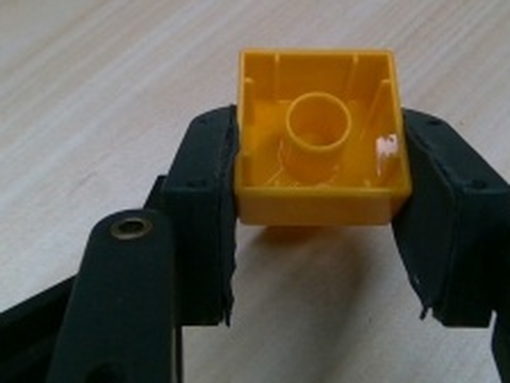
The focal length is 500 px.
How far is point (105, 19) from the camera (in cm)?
15.6
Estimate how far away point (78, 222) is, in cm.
12.3
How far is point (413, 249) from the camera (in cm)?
8.7
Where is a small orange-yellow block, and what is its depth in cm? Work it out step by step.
Pixel: (322, 174)
Endpoints: (323, 51), (323, 224)
Size in pixels = 224 − 51 = 173 px
Physical size ≈ 3.4 cm
Distance = focal length × physical size / size in pixels = 500 × 3.4 / 173 = 9.8 cm
